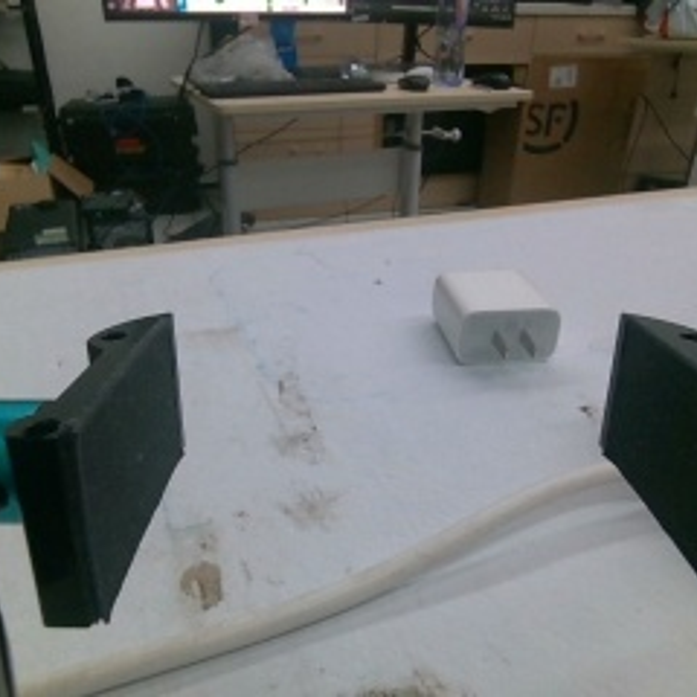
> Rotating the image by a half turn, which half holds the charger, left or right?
left
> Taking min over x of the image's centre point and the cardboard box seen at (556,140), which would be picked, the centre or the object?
the centre
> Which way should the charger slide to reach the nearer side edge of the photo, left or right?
right
